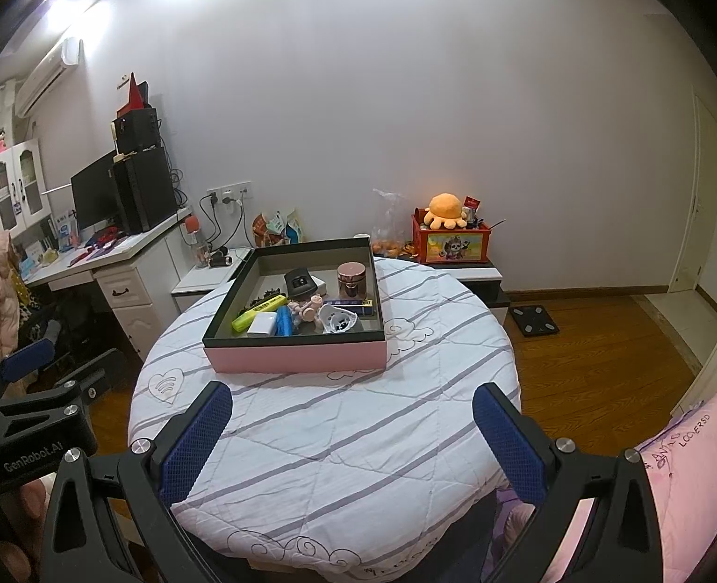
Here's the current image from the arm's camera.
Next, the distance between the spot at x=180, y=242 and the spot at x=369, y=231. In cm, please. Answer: It comes to 95.7 cm.
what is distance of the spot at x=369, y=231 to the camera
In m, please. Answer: Close to 1.398 m.
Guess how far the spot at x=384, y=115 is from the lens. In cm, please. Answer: Maybe 111.0 cm.
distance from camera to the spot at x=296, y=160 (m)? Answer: Around 1.222 m.
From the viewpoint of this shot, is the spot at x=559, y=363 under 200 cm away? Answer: Yes.
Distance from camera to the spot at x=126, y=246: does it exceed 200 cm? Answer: No.
